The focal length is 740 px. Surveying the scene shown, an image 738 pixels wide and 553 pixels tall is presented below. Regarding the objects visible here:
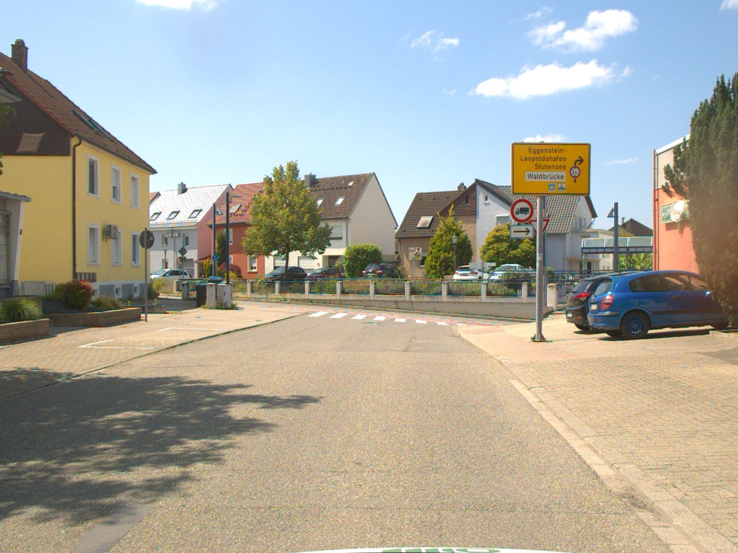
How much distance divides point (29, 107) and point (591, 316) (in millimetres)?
26379

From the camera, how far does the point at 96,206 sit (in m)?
35.7

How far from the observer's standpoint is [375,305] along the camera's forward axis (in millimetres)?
49298

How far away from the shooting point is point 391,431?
7.28 metres

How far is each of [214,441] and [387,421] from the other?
6.05 feet

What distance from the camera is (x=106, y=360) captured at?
14596 millimetres

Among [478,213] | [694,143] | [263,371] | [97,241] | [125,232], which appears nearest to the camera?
[263,371]

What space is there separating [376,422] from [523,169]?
1204cm

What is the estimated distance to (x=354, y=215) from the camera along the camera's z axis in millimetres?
76527

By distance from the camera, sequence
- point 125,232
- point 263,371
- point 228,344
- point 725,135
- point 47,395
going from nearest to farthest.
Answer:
1. point 47,395
2. point 263,371
3. point 725,135
4. point 228,344
5. point 125,232

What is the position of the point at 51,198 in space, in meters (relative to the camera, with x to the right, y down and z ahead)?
(-13.65, -3.22, 32.64)

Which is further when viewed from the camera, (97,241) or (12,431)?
(97,241)

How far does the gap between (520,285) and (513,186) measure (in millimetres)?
27958

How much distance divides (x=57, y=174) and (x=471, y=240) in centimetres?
4182

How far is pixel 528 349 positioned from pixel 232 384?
7.29 m

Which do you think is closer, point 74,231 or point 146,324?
point 146,324

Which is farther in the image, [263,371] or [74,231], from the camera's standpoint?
[74,231]

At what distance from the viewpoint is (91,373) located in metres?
13.0

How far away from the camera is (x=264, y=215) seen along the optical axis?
54957mm

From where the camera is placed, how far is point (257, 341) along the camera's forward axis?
64.1ft

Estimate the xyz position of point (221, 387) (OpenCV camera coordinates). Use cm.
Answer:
(-202, 145, 1031)

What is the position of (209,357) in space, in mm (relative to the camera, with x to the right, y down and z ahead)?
(-3092, 1513, 14652)

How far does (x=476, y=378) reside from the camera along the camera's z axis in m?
11.1
